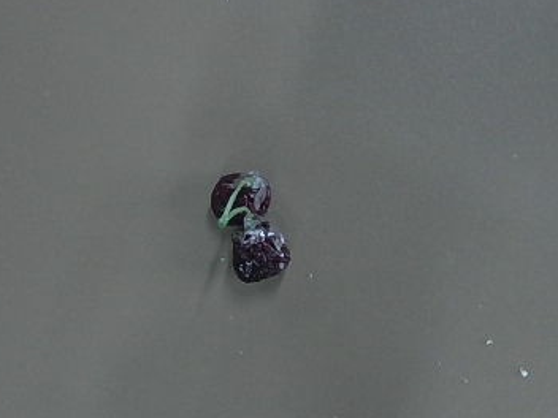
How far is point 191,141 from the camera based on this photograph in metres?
0.347

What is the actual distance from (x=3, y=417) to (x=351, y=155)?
0.683 feet

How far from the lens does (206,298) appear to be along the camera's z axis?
0.344 meters

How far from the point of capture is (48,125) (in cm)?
35.4

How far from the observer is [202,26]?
349 mm

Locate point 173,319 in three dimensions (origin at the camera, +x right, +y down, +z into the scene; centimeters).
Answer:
(-5.0, 5.2, 34.5)

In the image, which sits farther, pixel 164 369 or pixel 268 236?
pixel 164 369

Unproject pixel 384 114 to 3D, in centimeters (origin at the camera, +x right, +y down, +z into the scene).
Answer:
(4.8, -4.4, 33.9)

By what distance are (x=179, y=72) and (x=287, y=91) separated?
0.174 feet

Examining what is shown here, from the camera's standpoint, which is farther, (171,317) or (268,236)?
(171,317)

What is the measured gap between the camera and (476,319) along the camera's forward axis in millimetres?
333

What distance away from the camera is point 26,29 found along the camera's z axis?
1.170ft

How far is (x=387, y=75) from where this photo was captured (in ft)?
1.115

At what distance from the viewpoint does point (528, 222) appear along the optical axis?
33.2 centimetres

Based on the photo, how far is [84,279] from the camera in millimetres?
349

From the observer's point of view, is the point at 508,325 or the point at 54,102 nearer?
the point at 508,325

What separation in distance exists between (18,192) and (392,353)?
0.194 m

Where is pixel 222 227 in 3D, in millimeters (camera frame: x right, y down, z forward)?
(-26, 8, 341)

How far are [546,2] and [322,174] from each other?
0.127m

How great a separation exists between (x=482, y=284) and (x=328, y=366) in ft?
0.255

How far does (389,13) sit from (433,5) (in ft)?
0.066
